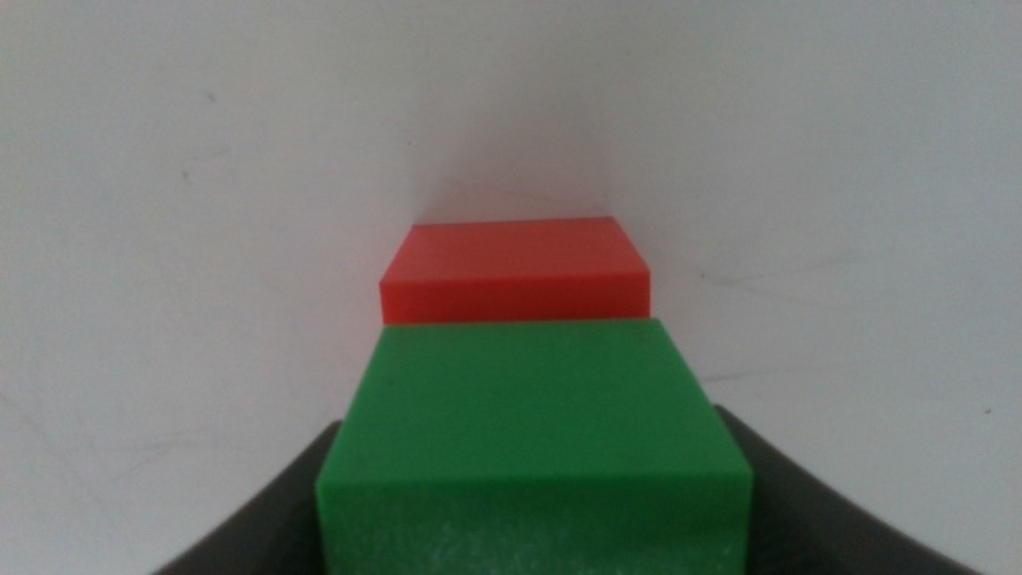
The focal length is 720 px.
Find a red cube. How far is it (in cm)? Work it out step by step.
Position in the image: (514, 272)
Edge pixels: (384, 274), (648, 266)
Span in the image = √((648 - 384)² + (274 - 266)²) = 264 px
Real span ≈ 5.2 cm
Depth = focal length × real span / span in the image = 720 × 5.2 / 264 = 14.2 cm
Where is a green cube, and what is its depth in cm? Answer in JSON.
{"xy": [535, 440], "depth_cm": 9.3}
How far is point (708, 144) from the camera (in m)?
0.171
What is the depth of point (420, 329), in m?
0.129
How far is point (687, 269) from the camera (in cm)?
17.9
